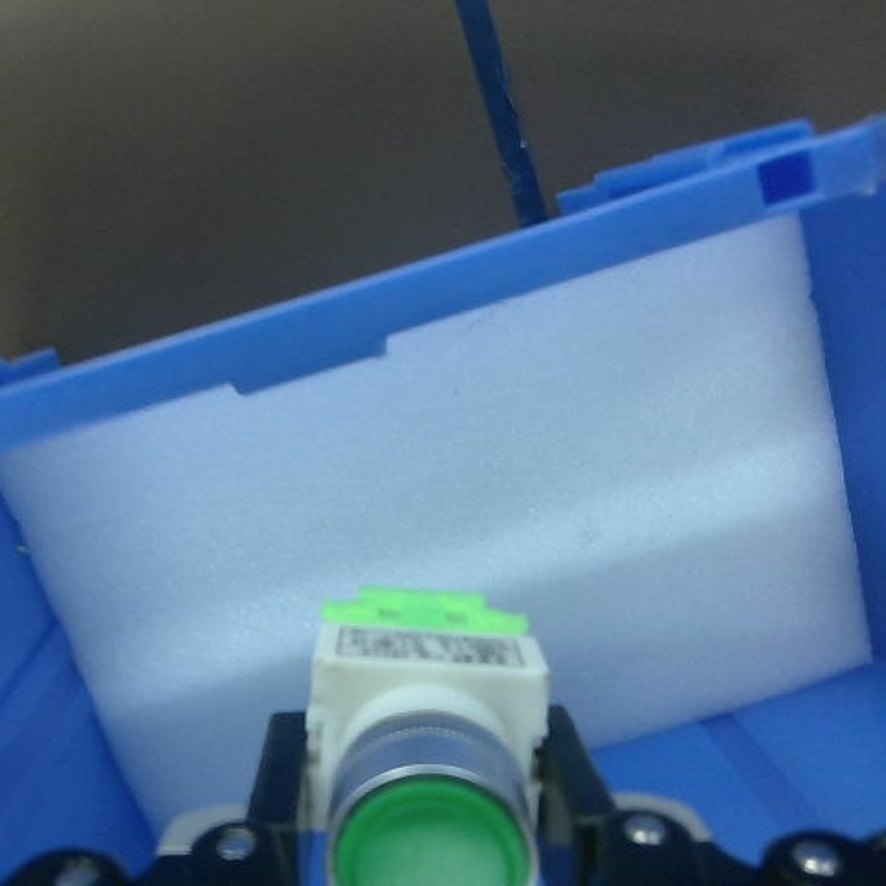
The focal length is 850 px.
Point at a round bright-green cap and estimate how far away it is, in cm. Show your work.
Location: (434, 829)
Opposite edges: (342, 831), (521, 831)
Size in pixels = 521 - 342 = 179 px
Real size ≈ 2.6 cm
Distance = focal length * real size / size in pixels = 850 * 2.6 / 179 = 12.3 cm
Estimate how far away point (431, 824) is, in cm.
12.6
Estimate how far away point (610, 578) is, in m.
0.311
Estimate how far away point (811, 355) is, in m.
0.296
